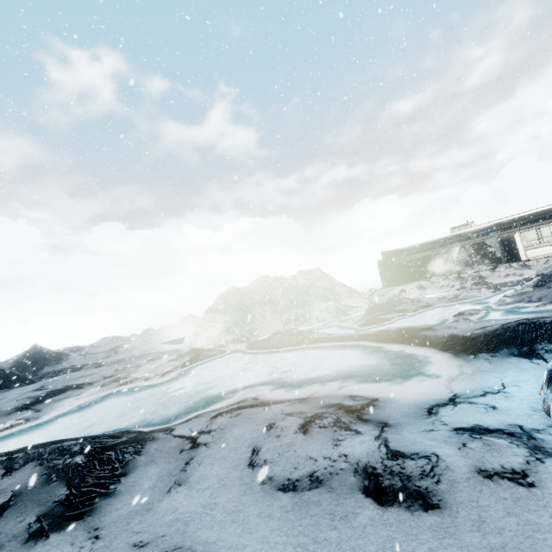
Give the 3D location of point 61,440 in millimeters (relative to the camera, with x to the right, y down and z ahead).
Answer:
(-6155, 4718, 7926)

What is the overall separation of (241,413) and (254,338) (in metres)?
16.6

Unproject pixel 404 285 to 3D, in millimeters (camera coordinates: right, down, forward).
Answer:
(15488, 1095, 33375)

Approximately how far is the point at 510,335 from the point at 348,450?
257 inches

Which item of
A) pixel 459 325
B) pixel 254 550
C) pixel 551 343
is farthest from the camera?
pixel 459 325

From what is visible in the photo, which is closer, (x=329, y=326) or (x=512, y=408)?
(x=512, y=408)

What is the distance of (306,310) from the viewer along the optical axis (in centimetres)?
2725

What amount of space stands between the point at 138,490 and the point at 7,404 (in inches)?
644

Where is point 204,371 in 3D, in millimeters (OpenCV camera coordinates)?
(-4089, 5476, 15859)

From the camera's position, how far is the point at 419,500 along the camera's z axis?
3225 millimetres

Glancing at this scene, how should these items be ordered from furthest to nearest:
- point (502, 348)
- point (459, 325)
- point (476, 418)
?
1. point (459, 325)
2. point (502, 348)
3. point (476, 418)

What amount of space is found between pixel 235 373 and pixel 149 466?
8199mm

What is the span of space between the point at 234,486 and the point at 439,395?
4.80 metres

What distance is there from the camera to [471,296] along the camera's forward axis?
18531 millimetres

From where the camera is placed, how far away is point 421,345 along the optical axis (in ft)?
33.7

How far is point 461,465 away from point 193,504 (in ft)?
12.8

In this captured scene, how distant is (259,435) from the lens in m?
5.76

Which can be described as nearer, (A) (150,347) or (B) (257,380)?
(B) (257,380)

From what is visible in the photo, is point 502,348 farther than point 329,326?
No

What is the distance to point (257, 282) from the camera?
111 feet

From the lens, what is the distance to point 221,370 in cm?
1531

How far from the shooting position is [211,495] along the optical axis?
438cm

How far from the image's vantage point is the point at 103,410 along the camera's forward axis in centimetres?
1279
